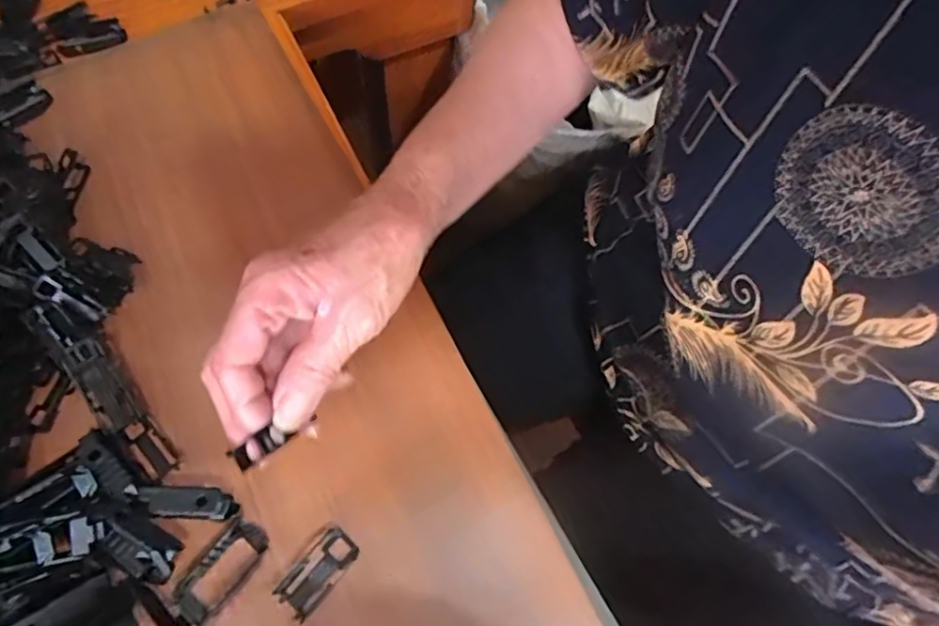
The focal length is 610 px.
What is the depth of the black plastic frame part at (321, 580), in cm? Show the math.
Edges: (346, 533), (288, 606)
Actual size ~ 4.6 cm
Size in pixels = sqrt((346 - 288)**2 + (606 - 533)**2) = 93 px
Depth = focal length * actual size / size in pixels = 610 * 4.6 / 93 = 30.2 cm
